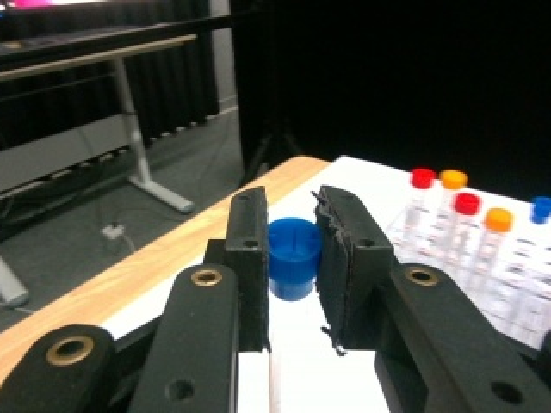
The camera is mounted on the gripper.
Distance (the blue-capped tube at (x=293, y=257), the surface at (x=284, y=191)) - 52.5 centimeters
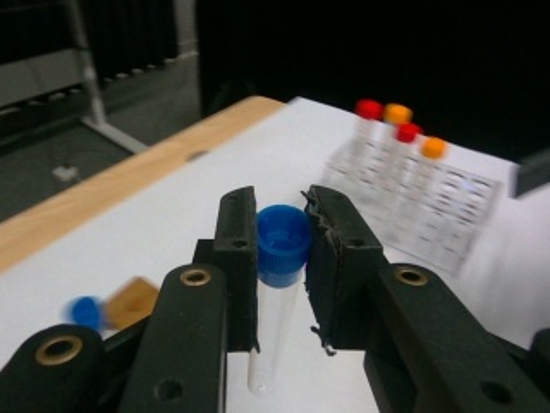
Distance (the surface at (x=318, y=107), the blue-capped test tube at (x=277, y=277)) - 61.4 centimeters
